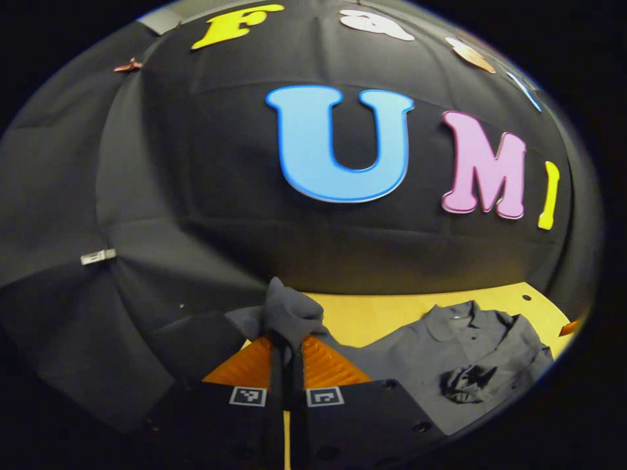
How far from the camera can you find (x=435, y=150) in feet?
1.320

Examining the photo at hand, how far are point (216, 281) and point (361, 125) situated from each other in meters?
0.594

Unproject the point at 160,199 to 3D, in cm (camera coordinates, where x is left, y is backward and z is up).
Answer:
(40.0, -43.9, 11.2)

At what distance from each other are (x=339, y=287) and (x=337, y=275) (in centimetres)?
5.9

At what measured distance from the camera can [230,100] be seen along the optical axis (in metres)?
0.366

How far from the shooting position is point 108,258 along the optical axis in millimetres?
327

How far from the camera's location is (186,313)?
0.487 meters

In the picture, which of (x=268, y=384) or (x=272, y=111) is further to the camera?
(x=272, y=111)

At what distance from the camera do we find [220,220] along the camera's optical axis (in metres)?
0.493

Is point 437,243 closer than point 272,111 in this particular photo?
No

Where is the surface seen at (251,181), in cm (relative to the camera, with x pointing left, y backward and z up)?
(13.9, -44.8, 13.9)

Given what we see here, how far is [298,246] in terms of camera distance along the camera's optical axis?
1.722ft

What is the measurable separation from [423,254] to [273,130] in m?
0.511

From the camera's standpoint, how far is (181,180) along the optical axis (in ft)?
1.451

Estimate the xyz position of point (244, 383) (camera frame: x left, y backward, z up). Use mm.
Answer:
(33, -80, -90)

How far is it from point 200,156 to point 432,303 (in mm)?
800

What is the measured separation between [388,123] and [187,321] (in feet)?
2.612

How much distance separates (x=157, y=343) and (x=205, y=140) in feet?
2.129

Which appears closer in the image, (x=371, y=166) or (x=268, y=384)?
(x=268, y=384)

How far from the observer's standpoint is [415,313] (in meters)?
0.510

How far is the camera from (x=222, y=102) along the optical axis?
1.204 ft
